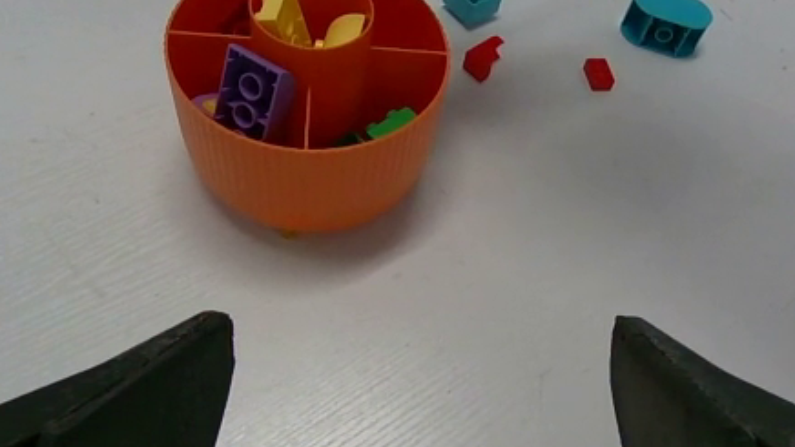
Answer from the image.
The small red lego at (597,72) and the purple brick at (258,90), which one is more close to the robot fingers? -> purple brick
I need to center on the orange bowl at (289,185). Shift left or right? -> left
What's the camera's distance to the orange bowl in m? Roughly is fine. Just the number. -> 0.36
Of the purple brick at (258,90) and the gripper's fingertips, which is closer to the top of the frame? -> the purple brick at (258,90)
